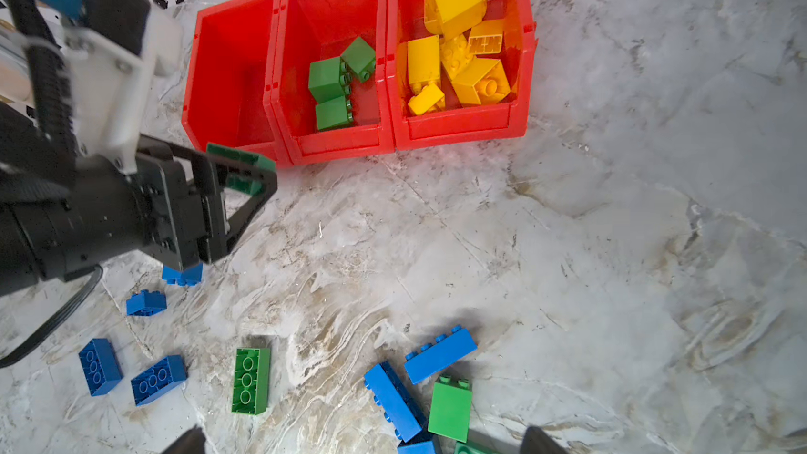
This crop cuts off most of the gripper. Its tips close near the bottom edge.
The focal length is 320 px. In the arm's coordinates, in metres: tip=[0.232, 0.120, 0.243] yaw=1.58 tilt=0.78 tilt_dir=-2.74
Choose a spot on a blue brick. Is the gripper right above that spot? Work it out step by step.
Blue brick: pixel (438, 355)
Where the gripper would land: (440, 380)
Error right in the picture: about 0.000 m
Error up in the picture: about 0.019 m
Picture right, in the arm's axes = (cos(yaw), sin(yaw)) = (cos(1.58), sin(1.58)) = (-0.009, 1.000)
Picture up, in the arm's axes = (-sin(yaw), cos(yaw)) = (-1.000, -0.009)
Move = error right * picture right + error up * picture up = 0.000 * (-0.009, 1.000) + 0.019 * (-1.000, -0.009) = (-0.019, 0.000) m
Target = tip + move = (0.232, 0.120) + (-0.019, 0.000) = (0.213, 0.120) m
Length of the move = sqrt((-0.019)^2 + 0.000^2) = 0.019 m
Lined up (within 0.02 m)? 0.019 < 0.02, so yes
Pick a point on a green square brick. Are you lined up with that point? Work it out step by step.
Green square brick: pixel (451, 403)
Where the gripper would land: (440, 380)
Error right in the picture: about 0.008 m
Error up in the picture: about -0.017 m
Picture right, in the arm's axes = (cos(yaw), sin(yaw)) = (cos(1.58), sin(1.58)) = (-0.009, 1.000)
Picture up, in the arm's axes = (-sin(yaw), cos(yaw)) = (-1.000, -0.009)
Move = error right * picture right + error up * picture up = 0.008 * (-0.009, 1.000) + (-0.017) * (-1.000, -0.009) = (0.017, 0.008) m
Target = tip + move = (0.232, 0.120) + (0.017, 0.008) = (0.249, 0.128) m
Length of the move = sqrt(0.017^2 + 0.008^2) = 0.019 m
Lined up (within 0.02 m)? 0.019 < 0.02, so yes
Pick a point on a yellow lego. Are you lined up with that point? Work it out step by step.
Yellow lego: pixel (486, 36)
Where the gripper would land: (440, 380)
Error right in the picture: about 0.063 m
Error up in the picture: about 0.303 m
Picture right, in the arm's axes = (cos(yaw), sin(yaw)) = (cos(1.58), sin(1.58)) = (-0.009, 1.000)
Picture up, in the arm's axes = (-sin(yaw), cos(yaw)) = (-1.000, -0.009)
Move = error right * picture right + error up * picture up = 0.063 * (-0.009, 1.000) + 0.303 * (-1.000, -0.009) = (-0.304, 0.060) m
Target = tip + move = (0.232, 0.120) + (-0.304, 0.060) = (-0.072, 0.180) m
Length of the move = sqrt((-0.304)^2 + 0.060^2) = 0.310 m
Lined up (within 0.02 m)? 0.310 >= 0.02, so no
